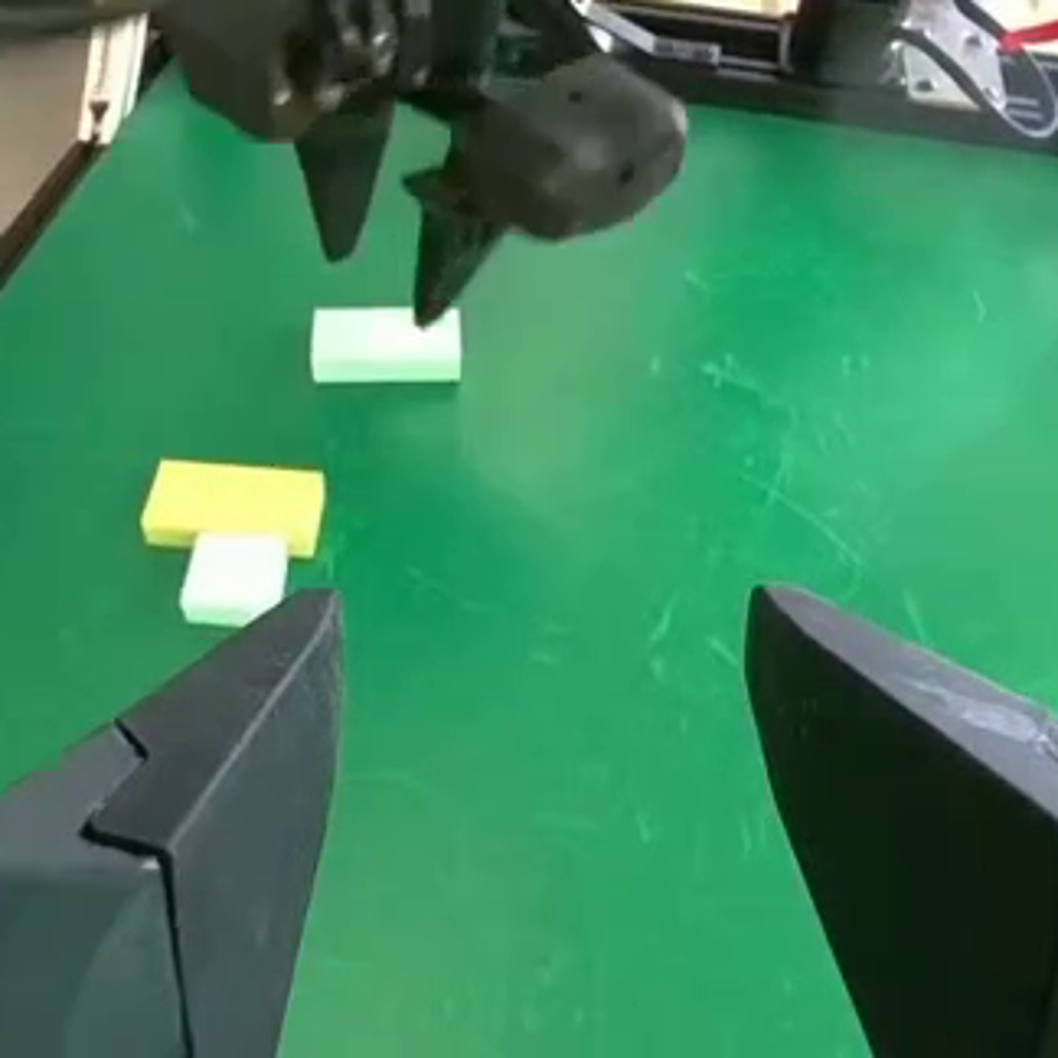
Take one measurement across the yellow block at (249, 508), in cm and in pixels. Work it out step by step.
Actual span: about 6.3 cm
Edge pixels: (149, 502), (322, 514)
Span in the image = sqrt((322 - 149)^2 + (514 - 502)^2) = 173 px
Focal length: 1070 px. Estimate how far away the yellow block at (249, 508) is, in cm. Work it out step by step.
Depth = focal length * actual span / span in the image = 1070 * 6.3 / 173 = 39.0 cm
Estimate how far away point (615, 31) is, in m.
0.567
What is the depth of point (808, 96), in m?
0.561
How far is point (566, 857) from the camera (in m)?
0.317
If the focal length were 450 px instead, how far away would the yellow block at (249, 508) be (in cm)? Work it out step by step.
Depth = focal length * actual span / span in the image = 450 * 6.3 / 173 = 16.4 cm
